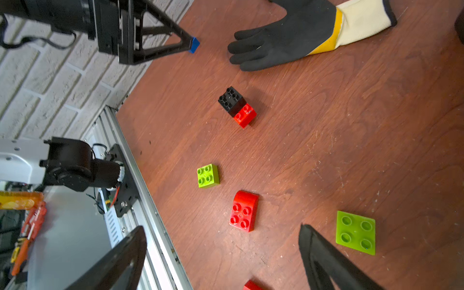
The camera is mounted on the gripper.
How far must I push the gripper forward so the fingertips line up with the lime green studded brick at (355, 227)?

About 52 mm.

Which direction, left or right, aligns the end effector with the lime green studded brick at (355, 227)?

That's right.

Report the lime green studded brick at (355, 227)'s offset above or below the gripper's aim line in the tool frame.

Shift 60 mm down.

